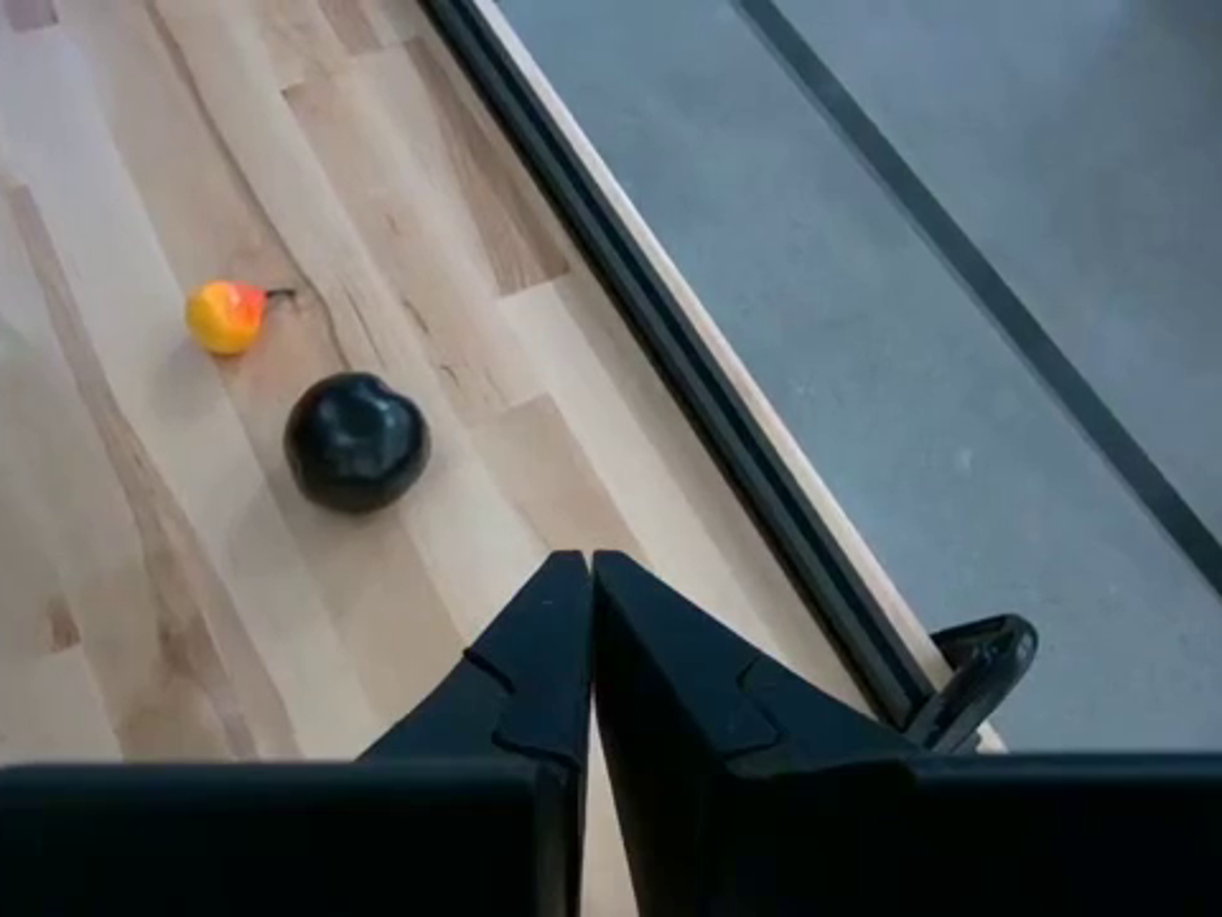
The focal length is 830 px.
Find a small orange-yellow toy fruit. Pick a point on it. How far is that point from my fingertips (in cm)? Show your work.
Where the fingertips would meet: at (608, 594), depth ≈ 10.9 cm
Small orange-yellow toy fruit: at (222, 304), depth ≈ 35.4 cm
Ahead = object depth - fingertip depth = 35.4 - 10.9 = 24.5 cm
Right of the fingertips ≈ -14.1 cm
Down from the fingertips ≈ -8.2 cm
Distance = √(ahead² + right² + down²) = √(24.5² + (-14.1)² + (-8.2)²) = 29.4 cm
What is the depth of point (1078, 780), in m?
0.04
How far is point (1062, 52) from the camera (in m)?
1.87
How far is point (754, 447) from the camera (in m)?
0.37
